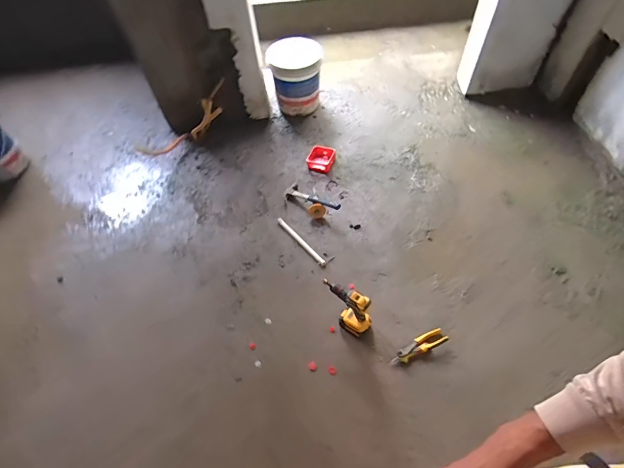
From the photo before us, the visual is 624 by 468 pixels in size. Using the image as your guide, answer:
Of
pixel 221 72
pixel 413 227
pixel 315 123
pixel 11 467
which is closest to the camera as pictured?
pixel 11 467

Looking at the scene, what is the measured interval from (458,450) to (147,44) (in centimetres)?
208.9

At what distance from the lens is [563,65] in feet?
6.694

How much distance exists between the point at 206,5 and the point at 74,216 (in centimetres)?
116.6

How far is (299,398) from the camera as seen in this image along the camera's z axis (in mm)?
1228

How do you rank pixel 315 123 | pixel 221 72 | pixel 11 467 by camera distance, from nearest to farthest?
pixel 11 467 < pixel 221 72 < pixel 315 123

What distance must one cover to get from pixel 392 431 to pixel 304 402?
310mm

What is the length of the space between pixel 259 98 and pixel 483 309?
1529mm

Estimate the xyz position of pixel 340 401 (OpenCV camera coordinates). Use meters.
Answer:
(0.099, 0.582, 1.219)

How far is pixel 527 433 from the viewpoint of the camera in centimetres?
38.1

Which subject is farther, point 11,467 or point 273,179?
point 273,179

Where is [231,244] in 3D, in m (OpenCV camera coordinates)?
(-0.374, 0.050, 1.630)

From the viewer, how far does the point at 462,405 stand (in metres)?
1.195

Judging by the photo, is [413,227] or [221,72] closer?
[413,227]

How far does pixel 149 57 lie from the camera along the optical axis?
170.0 centimetres

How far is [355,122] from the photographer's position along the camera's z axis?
6.935 ft

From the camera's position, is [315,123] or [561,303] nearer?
[561,303]

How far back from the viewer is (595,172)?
5.405ft

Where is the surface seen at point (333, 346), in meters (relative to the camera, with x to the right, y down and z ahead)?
(0.079, 0.420, 1.314)

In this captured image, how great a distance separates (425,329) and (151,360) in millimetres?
1090

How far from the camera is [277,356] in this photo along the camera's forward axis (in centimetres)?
132.2

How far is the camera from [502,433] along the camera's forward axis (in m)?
0.404

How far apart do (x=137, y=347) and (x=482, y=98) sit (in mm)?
2270
